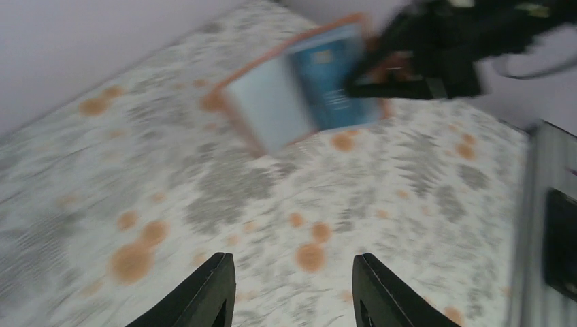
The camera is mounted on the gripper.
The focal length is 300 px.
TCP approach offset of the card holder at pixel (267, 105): 205 mm
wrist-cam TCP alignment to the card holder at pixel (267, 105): 26 mm to the left, then 3 mm up
